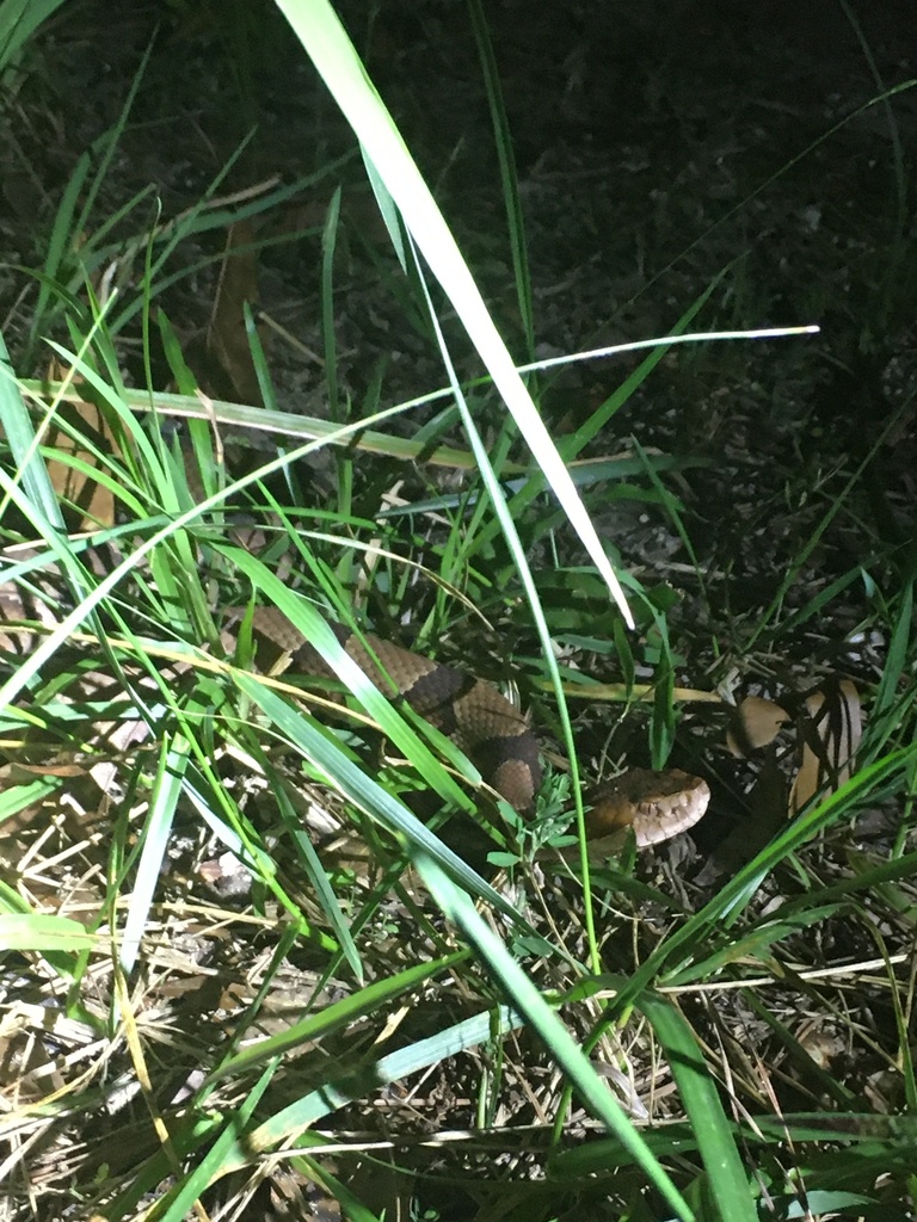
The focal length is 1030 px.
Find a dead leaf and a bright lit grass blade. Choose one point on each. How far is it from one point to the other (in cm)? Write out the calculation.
Dead leaf: at (826, 741), depth ≈ 53.9 cm
Bright lit grass blade: at (362, 788), depth ≈ 37.9 cm
Gap in the image plane ≈ 22.8 cm
Depth gap = 53.9 − 37.9 = 16.0 cm
Straight-line distance = √(gap in the image plane² + depth gap²) = √(22.8² + 16.0²) = 27.9 cm
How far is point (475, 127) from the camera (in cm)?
63.8
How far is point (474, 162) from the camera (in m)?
0.635
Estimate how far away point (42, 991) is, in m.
0.484
